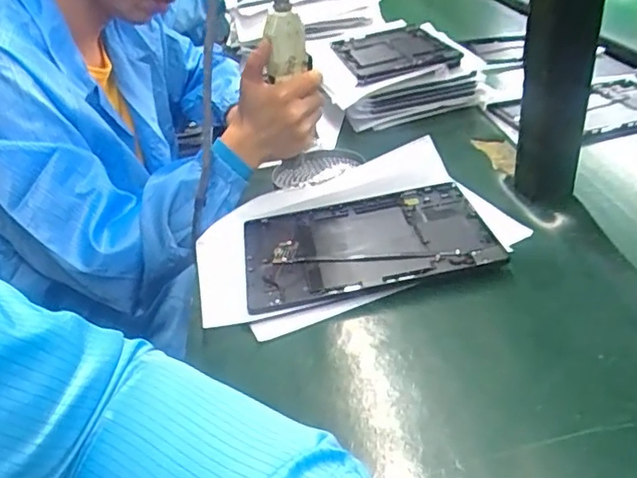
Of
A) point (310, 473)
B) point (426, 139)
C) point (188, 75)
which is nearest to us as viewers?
point (310, 473)

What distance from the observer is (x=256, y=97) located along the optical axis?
596 mm

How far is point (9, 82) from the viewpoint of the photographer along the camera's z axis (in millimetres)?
573

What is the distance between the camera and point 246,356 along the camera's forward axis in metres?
0.468

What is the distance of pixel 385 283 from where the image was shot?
0.508 meters

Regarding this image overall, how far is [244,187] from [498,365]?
345mm

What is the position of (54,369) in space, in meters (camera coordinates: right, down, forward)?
(-0.141, 0.070, 0.306)

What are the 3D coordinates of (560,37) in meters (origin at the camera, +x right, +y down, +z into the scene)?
(0.207, -0.172, 0.490)

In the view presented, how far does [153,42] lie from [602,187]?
0.663 m

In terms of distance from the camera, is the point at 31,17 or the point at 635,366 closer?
the point at 635,366

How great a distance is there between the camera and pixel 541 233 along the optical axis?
0.546 meters

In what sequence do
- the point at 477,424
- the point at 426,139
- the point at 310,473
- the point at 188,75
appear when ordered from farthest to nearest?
1. the point at 188,75
2. the point at 426,139
3. the point at 477,424
4. the point at 310,473

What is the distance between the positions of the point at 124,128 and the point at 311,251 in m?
0.358

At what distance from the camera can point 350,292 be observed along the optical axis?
50.3 cm

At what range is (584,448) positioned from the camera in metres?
0.359

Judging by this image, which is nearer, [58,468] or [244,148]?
[58,468]

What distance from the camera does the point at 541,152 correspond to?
581mm

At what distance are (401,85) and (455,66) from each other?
0.082 metres

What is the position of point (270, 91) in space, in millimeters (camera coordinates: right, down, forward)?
(-50, -151, 587)

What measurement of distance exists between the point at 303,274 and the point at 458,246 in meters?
0.144

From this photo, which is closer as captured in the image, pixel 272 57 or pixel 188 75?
pixel 272 57

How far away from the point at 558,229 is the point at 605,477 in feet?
0.838

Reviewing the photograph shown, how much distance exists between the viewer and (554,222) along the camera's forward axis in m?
0.549
